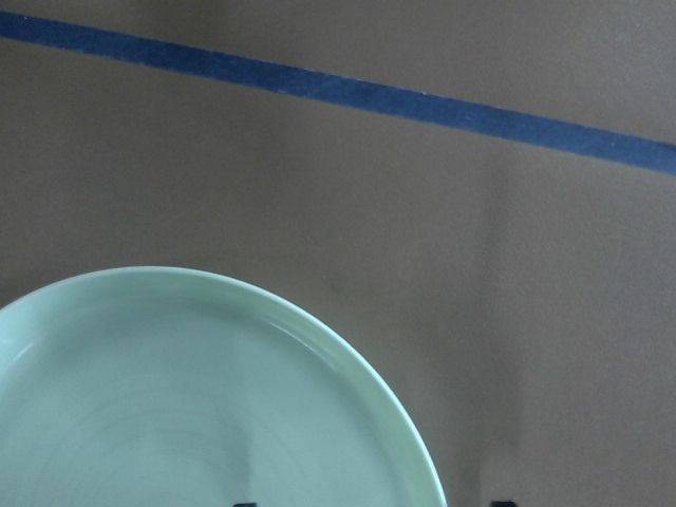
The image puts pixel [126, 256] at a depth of 0.177 m.
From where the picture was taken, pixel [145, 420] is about 0.170 m away.
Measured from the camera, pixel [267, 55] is 0.176 m away.
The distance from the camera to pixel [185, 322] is 0.169 m.
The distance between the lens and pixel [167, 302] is 0.168 m.
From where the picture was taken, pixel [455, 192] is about 0.169 m away.
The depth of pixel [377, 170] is 0.171 m.
